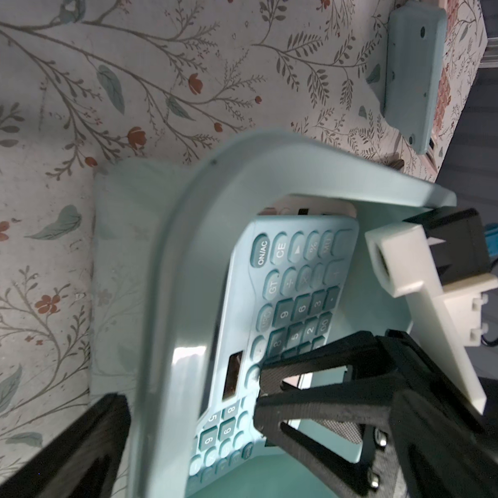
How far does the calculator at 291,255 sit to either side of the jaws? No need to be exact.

2 cm to the right

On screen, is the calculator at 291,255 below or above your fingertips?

Above

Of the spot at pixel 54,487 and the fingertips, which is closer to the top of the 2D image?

The fingertips

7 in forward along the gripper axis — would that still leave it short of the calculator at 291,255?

Nope

